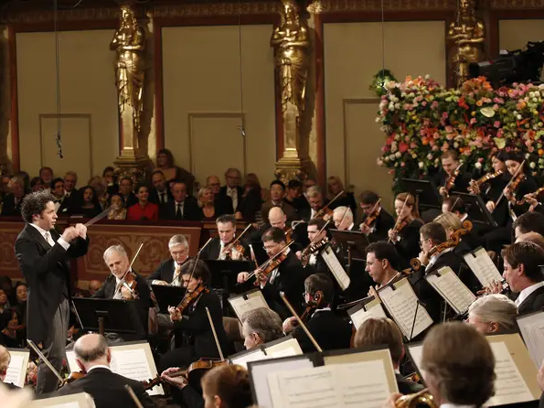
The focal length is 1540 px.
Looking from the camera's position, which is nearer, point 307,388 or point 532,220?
point 307,388

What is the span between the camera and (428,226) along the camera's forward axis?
36.1ft

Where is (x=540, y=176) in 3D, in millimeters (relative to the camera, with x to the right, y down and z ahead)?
(2622, -272, 15050)

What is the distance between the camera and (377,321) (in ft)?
21.8

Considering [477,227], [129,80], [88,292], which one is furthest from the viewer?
[129,80]

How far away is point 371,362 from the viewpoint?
5.70 metres

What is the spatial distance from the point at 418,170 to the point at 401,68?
3287 mm

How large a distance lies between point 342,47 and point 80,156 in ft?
14.4

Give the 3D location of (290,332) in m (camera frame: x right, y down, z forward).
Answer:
(0.12, 0.81, 9.71)

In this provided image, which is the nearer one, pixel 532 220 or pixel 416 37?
pixel 532 220

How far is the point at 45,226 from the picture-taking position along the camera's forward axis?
425 inches

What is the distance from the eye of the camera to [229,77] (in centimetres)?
2090

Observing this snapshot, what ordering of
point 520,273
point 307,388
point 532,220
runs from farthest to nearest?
point 532,220, point 520,273, point 307,388

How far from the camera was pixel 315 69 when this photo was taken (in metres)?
20.0

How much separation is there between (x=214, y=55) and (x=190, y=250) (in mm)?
4761

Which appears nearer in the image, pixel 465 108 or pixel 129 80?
pixel 465 108

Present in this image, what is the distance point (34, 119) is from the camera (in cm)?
2222

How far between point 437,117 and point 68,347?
7071 millimetres

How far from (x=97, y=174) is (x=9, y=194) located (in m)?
2.03

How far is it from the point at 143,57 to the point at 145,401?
13829 millimetres

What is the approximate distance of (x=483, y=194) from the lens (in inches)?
577

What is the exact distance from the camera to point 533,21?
1893 cm

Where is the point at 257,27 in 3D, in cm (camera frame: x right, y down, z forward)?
(-19, -234, 2052)
